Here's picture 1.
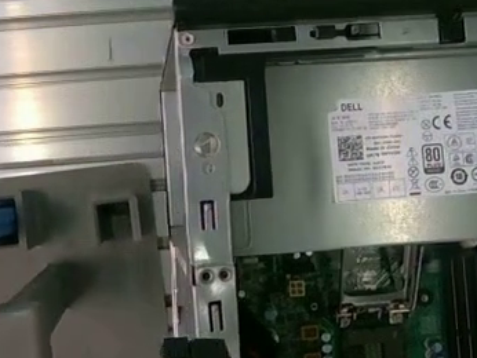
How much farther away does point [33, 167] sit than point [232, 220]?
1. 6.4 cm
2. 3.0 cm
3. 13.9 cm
3.
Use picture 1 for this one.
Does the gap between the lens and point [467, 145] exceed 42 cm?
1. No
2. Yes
1.
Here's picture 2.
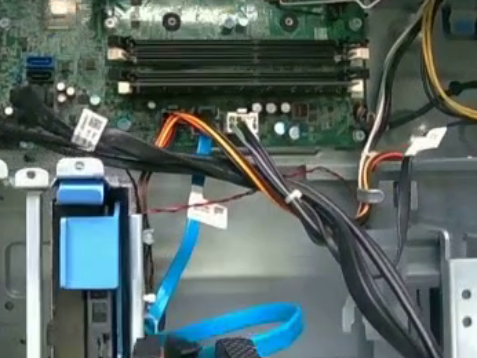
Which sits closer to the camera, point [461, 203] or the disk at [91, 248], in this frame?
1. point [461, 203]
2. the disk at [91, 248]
2.
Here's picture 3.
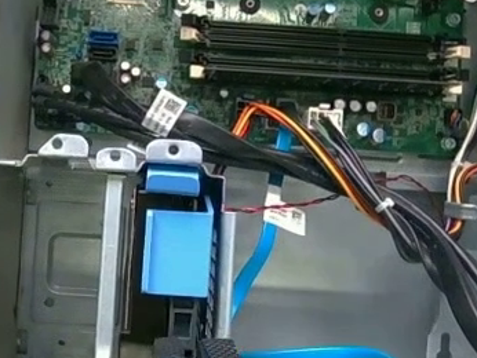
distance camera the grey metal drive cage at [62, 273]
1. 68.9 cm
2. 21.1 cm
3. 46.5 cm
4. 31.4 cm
4.
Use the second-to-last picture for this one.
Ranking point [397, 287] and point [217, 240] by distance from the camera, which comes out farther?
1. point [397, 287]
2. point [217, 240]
2.
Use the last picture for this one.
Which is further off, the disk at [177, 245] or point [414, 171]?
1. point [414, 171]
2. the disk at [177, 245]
1.
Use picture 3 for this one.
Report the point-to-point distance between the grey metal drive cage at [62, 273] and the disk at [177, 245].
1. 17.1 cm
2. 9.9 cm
1.
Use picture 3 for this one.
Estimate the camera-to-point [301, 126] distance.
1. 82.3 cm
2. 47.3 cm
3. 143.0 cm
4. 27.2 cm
4.
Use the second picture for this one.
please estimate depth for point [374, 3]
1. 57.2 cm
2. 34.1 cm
2.
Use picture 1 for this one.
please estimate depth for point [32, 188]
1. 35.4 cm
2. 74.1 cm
1.
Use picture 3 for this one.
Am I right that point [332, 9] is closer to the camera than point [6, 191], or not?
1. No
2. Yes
1.
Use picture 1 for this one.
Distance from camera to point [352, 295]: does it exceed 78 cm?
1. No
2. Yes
1.
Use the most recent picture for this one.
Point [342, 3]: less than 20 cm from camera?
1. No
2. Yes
1.
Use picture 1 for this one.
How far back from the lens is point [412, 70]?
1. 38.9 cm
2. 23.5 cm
2.
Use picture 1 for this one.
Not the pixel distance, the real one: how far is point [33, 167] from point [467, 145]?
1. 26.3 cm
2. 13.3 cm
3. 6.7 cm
1.
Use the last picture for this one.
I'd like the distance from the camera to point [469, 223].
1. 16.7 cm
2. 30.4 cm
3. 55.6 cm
2.
